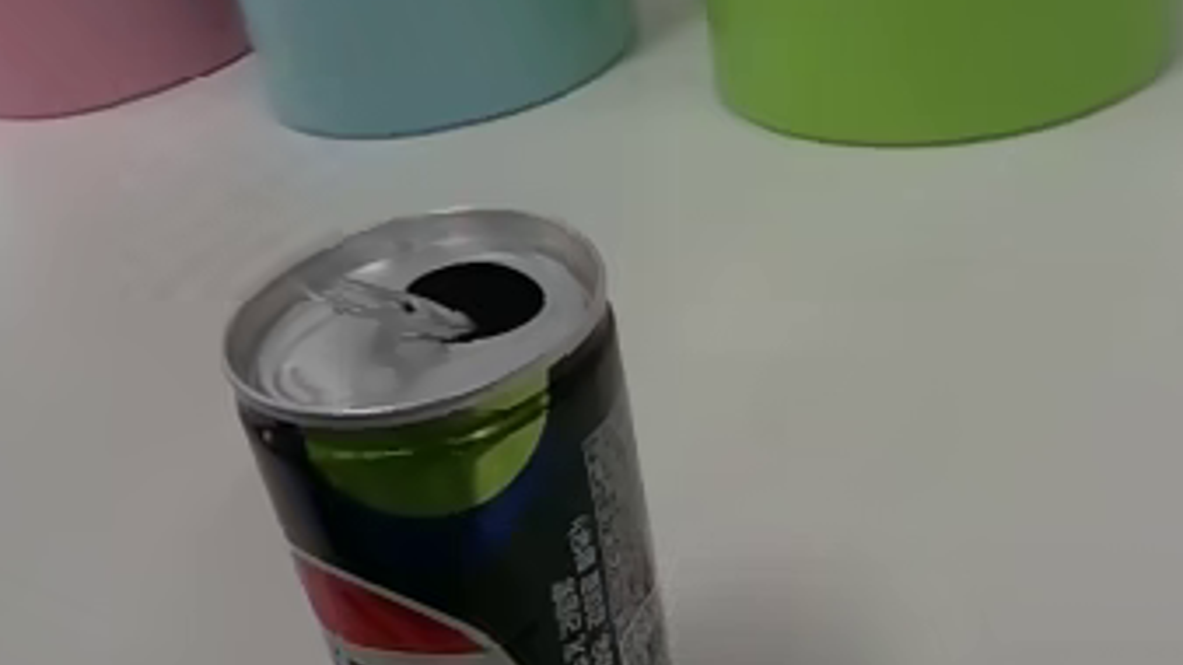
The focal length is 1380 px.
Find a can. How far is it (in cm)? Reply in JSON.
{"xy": [456, 467], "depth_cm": 16.7}
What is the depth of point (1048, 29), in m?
0.389
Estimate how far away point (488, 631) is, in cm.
18.3
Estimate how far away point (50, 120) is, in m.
0.588
